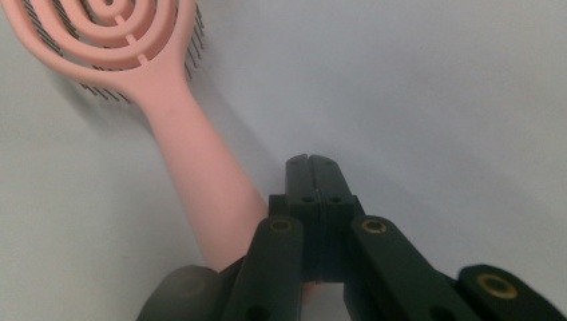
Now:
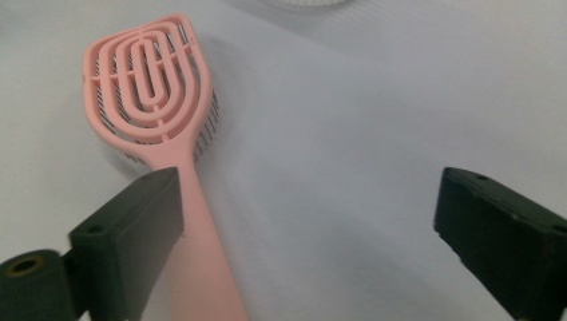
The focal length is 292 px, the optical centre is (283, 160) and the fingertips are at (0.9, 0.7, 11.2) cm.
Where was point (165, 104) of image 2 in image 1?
[132, 13]
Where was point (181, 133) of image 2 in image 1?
[162, 51]
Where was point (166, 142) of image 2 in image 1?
[145, 64]
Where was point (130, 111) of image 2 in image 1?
[81, 25]
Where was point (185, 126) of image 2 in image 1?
[166, 42]
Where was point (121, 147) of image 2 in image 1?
[78, 75]
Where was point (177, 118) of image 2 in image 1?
[152, 31]
